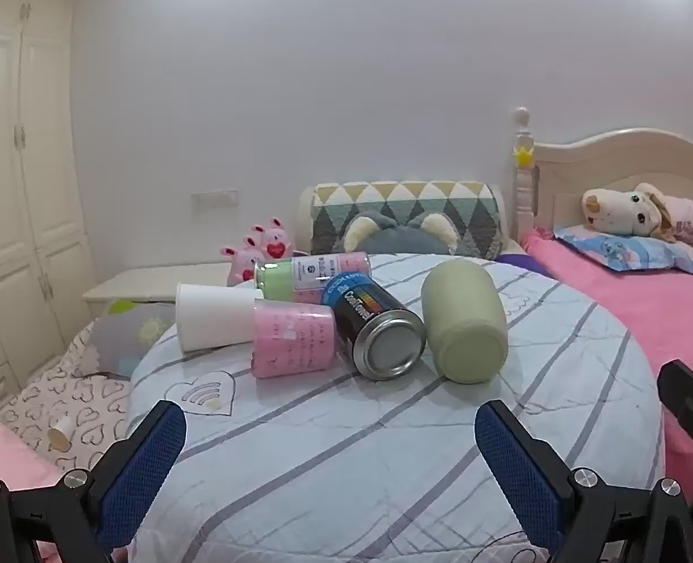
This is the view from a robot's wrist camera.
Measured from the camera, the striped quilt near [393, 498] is 16.7 cm away.
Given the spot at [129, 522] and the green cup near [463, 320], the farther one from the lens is the green cup near [463, 320].
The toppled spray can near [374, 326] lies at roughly 26.3 cm from the camera.
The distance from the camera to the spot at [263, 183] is 140.3 cm.
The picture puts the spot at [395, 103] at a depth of 120.4 cm.
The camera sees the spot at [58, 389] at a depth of 90.6 cm.
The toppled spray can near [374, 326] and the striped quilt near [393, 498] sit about 12.8 cm from each other.
